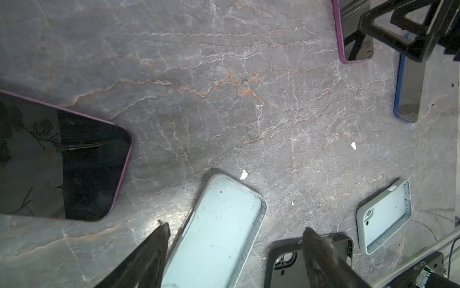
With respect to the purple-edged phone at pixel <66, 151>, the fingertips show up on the right side of the frame.
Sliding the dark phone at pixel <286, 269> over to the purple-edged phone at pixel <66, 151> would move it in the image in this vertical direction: up.
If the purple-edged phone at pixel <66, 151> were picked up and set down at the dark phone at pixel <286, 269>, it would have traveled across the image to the right.
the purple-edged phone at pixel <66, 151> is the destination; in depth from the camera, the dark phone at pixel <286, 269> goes closer
